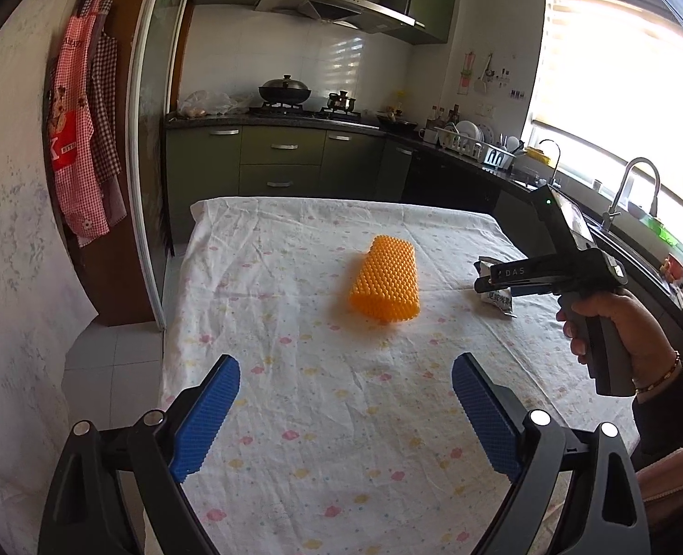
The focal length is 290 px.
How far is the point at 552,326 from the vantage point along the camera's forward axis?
320 millimetres

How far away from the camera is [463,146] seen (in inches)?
54.16

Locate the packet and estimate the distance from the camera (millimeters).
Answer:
[498,300], 320 millimeters

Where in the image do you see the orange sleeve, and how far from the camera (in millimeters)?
[387, 286], 278 millimeters

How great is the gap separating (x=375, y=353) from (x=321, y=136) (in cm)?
148.0

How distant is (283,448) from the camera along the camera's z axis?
157 millimetres

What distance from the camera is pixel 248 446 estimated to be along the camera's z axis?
0.152 m

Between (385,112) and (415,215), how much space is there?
1675 mm

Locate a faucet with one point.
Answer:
[620, 190]

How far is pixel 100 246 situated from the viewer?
0.748 meters

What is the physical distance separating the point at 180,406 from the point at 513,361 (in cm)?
30.0

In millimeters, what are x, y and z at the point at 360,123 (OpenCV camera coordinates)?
(118, -989, 1639)

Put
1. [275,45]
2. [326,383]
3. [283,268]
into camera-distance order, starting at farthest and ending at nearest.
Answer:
[275,45], [283,268], [326,383]

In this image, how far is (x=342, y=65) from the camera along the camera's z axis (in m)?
1.651

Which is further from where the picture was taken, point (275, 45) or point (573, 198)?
point (275, 45)

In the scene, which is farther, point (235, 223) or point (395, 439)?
point (235, 223)

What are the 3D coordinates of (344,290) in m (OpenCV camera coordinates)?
(0.003, 0.014, 0.308)

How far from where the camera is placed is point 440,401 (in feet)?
0.676

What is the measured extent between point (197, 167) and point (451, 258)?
134.3 cm

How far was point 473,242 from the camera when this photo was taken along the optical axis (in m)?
0.507
